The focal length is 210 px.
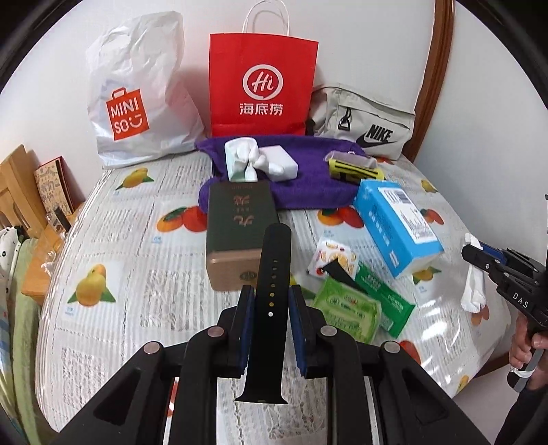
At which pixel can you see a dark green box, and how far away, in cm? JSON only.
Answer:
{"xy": [239, 223], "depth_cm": 21.4}

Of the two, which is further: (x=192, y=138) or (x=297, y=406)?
(x=192, y=138)

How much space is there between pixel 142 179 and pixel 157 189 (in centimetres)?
5.6

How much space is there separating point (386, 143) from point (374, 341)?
1.709ft

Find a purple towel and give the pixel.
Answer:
[308,185]

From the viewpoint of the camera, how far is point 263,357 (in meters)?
0.102

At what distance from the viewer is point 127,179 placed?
0.345 metres

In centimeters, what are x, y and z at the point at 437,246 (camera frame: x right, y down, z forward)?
(24.6, 1.3, 23.7)

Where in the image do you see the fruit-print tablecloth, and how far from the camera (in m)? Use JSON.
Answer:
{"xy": [137, 273], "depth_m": 0.224}

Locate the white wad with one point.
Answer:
(474, 291)

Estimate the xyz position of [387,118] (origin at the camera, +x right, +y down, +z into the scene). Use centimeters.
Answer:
(32.1, -32.7, 44.7)

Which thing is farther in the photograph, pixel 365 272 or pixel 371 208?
pixel 371 208

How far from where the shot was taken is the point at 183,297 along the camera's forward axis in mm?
216

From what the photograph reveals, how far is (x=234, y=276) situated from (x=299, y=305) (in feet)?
0.399

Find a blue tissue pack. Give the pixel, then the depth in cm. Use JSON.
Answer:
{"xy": [394, 223], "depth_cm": 25.3}

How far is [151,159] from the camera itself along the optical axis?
381mm

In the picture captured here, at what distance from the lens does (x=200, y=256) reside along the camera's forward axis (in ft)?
0.835

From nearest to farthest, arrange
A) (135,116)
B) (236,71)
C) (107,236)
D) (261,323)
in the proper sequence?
(261,323), (107,236), (135,116), (236,71)

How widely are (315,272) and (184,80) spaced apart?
53.5cm

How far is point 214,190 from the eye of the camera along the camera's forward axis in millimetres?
247

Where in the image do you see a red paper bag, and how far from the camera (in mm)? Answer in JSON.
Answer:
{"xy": [262, 86], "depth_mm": 363}

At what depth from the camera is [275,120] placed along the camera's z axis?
0.432 metres

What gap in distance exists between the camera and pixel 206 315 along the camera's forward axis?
0.676 ft
